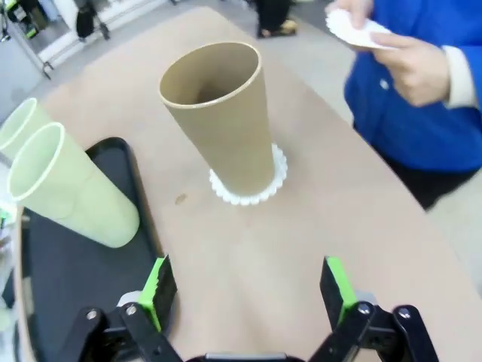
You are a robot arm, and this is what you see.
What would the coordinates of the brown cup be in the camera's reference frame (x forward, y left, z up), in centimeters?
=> (25.3, 2.8, 9.7)
